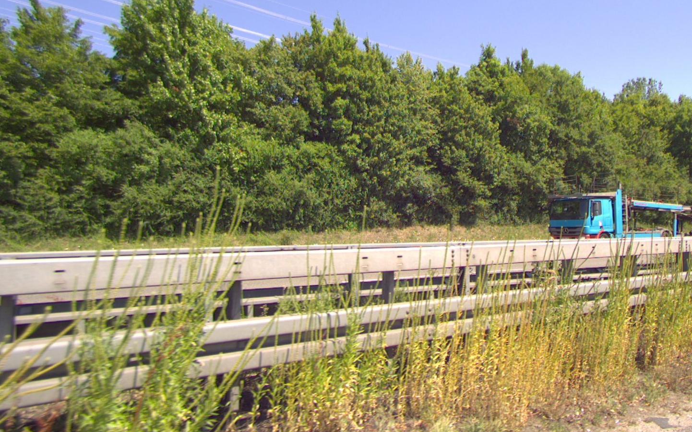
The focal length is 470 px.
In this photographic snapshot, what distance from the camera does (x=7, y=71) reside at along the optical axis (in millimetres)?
22675

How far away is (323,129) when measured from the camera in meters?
30.1

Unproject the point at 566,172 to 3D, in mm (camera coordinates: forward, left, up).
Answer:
(39346, -19243, 3599)

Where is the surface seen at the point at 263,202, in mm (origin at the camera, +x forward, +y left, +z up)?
(26137, 4401, 706)

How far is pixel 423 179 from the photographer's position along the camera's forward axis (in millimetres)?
30994

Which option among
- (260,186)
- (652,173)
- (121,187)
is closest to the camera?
(121,187)

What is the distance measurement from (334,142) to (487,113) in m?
13.2

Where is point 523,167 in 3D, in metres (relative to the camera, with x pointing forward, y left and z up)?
(34.35, -13.42, 3.54)

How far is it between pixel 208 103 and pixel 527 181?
23430mm

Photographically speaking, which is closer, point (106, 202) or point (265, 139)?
point (106, 202)

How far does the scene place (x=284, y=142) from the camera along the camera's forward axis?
28.1m

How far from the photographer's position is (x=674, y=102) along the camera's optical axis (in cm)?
5373

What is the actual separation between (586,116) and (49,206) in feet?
143

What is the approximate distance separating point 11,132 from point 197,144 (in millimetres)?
7611

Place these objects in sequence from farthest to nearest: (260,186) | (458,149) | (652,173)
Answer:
(652,173) → (458,149) → (260,186)

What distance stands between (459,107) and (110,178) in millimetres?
21743

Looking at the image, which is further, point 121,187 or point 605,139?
point 605,139

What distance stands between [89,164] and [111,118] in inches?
172

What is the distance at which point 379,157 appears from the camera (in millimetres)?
29393

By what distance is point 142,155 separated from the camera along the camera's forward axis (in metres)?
23.7

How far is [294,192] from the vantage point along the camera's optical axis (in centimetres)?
2708

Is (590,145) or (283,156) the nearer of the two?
(283,156)

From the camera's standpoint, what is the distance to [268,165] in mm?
27966
